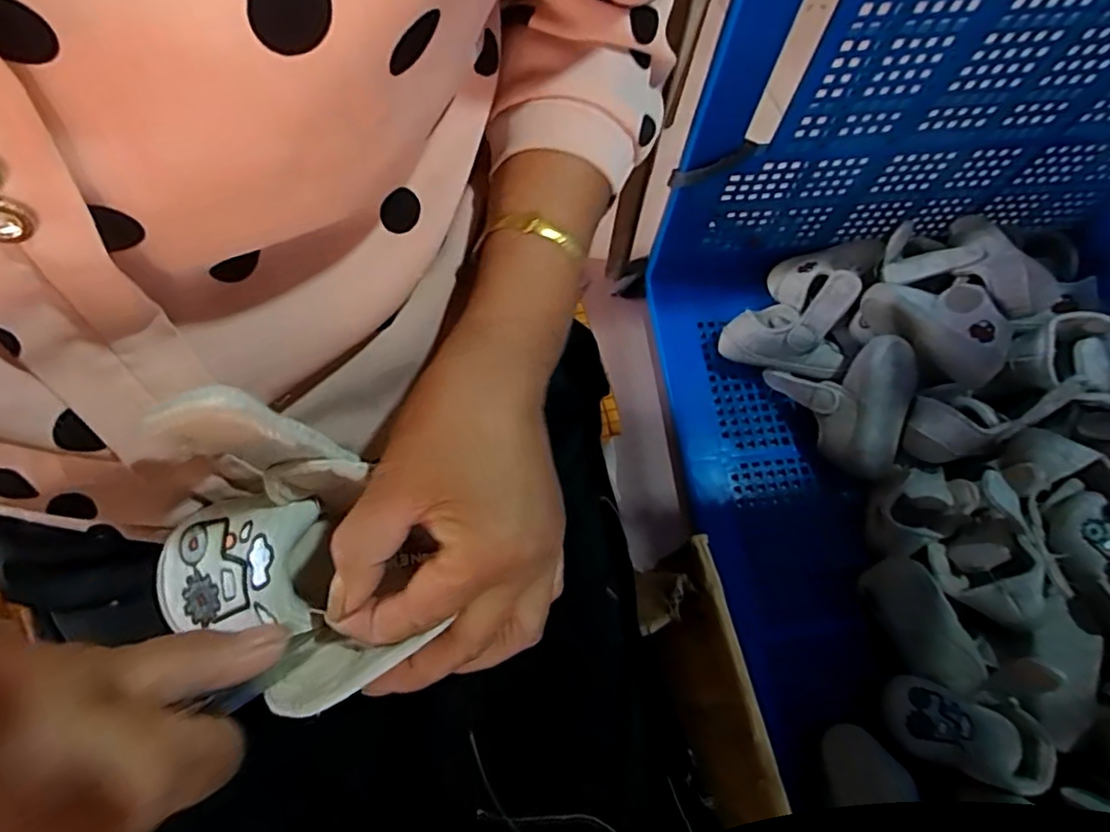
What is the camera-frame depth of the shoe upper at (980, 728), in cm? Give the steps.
Edge pixels: (882, 705), (1057, 761)
Actual size across the view ≈ 17.3 cm
Size in the image = sqrt((1057 - 882)^2 + (761 - 705)^2) = 184 px
Focal length ≈ 590 px
Distance = focal length * actual size / size in the image = 590 * 17.3 / 184 = 55.5 cm
